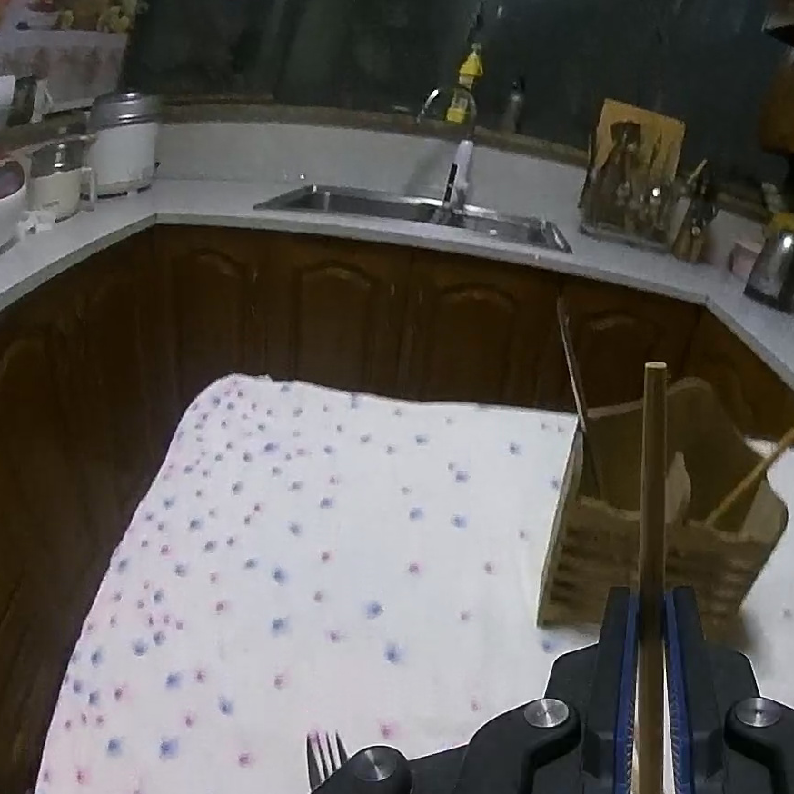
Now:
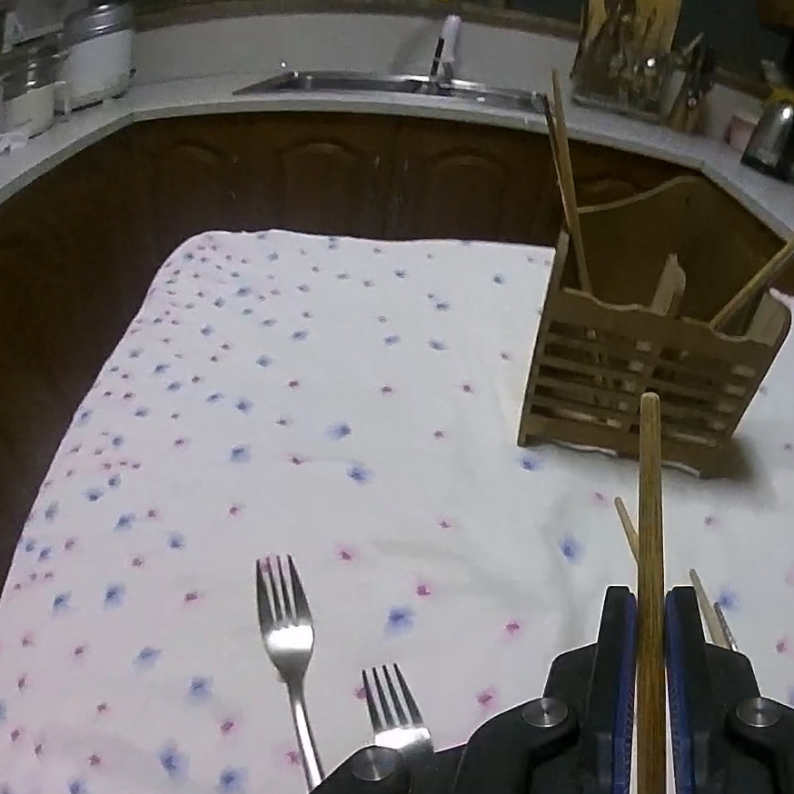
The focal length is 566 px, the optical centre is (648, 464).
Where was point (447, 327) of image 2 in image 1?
[468, 501]
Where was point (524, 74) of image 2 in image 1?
[534, 202]
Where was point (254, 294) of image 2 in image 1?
[281, 452]
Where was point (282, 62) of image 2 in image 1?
[301, 174]
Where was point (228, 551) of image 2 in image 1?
[276, 721]
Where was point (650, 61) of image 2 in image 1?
[655, 190]
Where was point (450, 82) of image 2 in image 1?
[462, 208]
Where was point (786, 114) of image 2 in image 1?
[787, 243]
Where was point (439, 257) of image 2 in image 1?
[457, 422]
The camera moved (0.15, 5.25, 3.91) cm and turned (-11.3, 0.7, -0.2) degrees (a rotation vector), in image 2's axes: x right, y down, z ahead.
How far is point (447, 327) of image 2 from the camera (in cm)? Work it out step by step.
Same point in image 1: (468, 501)
Lens distortion: too large to triangulate
Depth ≈ 44.5 cm
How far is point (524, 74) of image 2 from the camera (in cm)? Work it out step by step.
Same point in image 1: (534, 202)
Lens distortion: too large to triangulate
Depth ≈ 138.9 cm
